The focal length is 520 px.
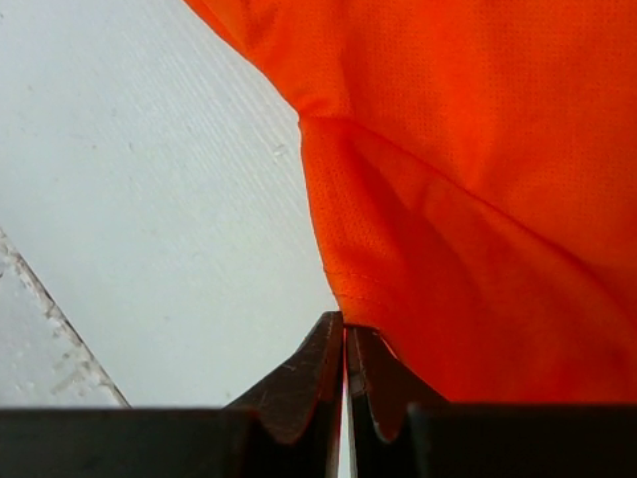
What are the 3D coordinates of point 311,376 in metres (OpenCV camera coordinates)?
(-0.001, 0.025, 0.094)

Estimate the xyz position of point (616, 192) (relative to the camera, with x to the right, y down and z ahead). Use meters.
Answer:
(0.091, -0.014, 0.154)

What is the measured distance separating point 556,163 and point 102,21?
0.201 metres

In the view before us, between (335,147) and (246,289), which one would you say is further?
(246,289)

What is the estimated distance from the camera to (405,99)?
0.181 metres

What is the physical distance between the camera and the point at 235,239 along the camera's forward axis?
246 mm

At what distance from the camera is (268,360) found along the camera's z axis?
0.264 m

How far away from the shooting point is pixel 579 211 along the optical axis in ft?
0.528

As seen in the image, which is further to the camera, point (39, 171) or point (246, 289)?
point (39, 171)

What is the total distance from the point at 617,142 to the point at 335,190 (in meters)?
0.089

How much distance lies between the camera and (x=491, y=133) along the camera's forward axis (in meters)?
0.167

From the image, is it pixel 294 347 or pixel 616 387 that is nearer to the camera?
pixel 616 387

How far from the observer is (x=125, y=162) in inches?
10.35

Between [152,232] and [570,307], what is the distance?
199 mm

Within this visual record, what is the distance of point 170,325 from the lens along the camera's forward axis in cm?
29.3

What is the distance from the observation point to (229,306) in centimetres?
26.3

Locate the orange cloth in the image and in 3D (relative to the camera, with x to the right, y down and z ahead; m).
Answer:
(521, 134), at (0.064, -0.033, 0.163)

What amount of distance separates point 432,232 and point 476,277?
22 millimetres
